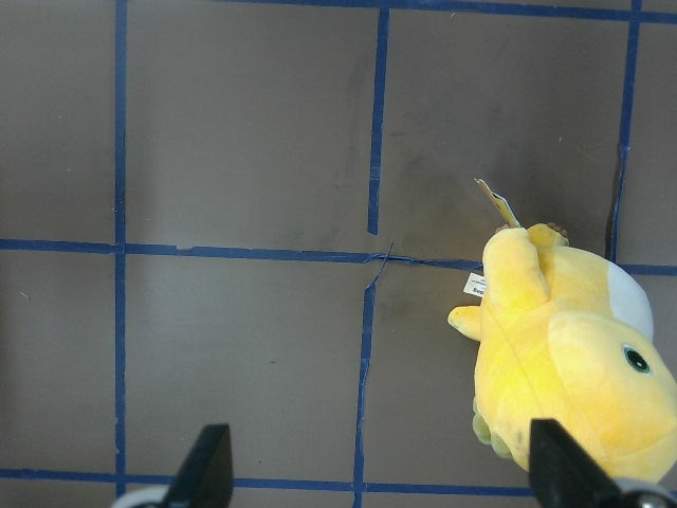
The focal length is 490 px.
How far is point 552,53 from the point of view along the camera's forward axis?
0.455 metres

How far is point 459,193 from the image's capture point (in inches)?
18.37

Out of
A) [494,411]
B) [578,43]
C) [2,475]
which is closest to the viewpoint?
[494,411]

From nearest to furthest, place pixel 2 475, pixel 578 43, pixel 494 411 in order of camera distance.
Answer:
pixel 494 411 < pixel 578 43 < pixel 2 475

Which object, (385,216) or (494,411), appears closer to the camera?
(494,411)

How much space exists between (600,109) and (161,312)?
460 millimetres

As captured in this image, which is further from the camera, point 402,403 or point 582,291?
point 402,403

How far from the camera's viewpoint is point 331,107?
45.9 centimetres

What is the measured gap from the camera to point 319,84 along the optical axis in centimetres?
45.7

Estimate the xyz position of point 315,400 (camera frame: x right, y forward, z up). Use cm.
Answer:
(-2.4, 48.5, -14.3)

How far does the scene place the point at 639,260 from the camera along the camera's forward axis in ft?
1.553

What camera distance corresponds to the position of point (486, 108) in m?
0.459

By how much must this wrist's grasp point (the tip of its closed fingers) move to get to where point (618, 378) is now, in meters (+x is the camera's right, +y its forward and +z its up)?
(0.145, 0.116, -0.011)

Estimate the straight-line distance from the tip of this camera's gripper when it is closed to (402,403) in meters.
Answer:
0.341

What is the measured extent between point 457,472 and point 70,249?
1.440 ft

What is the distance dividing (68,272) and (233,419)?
214mm

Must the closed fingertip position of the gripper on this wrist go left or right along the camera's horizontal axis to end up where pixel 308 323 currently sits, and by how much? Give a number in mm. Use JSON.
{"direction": "left", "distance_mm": 43}

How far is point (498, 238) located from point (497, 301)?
0.049m

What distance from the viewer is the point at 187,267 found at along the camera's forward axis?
0.473 metres

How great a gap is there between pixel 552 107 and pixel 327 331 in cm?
30.1

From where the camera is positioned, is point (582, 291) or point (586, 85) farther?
point (586, 85)

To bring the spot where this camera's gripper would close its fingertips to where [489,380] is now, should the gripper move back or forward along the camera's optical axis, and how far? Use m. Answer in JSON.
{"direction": "forward", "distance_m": 0.169}

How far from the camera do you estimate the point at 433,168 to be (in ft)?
1.524

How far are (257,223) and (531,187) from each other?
0.263 meters

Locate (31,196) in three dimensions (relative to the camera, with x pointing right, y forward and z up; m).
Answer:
(-0.293, 0.465, 0.056)

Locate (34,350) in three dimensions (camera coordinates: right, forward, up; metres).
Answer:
(-0.299, 0.479, -0.093)

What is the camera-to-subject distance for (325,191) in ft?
1.530
